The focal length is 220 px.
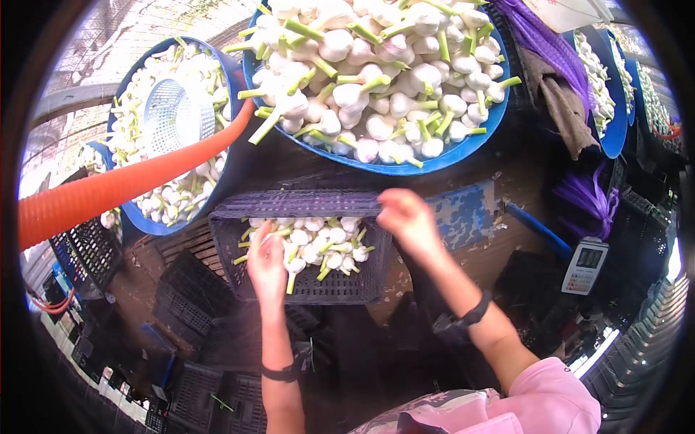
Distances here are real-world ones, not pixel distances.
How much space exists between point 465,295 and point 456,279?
0.110 ft

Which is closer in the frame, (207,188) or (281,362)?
(281,362)

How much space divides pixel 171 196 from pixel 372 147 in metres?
0.590

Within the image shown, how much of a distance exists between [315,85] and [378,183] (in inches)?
16.96

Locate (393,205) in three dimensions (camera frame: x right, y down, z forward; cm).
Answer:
(5.9, -2.7, 36.3)

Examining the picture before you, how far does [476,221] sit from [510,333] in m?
0.771

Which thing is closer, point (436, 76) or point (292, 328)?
point (436, 76)

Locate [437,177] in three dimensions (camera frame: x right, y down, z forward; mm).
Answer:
(365, -206, 955)

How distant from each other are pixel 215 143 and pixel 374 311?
1.196m

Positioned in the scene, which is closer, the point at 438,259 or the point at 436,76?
the point at 438,259

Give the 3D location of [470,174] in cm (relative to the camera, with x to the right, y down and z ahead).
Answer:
(74.8, -31.6, 130.3)

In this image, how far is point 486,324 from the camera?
0.295m

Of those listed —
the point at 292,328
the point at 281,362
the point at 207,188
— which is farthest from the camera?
the point at 292,328

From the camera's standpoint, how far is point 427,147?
48.6cm

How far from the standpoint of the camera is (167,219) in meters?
0.513

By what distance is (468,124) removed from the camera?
0.459 m

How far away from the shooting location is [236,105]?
375 mm

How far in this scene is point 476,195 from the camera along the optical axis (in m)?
0.883

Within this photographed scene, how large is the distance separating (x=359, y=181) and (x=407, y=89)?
396 mm

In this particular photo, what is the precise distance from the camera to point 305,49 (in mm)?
285

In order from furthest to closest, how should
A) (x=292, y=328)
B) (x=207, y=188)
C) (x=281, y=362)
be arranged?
(x=292, y=328) → (x=207, y=188) → (x=281, y=362)

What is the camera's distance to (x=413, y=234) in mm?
328

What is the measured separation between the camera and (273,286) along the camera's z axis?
30.6 cm
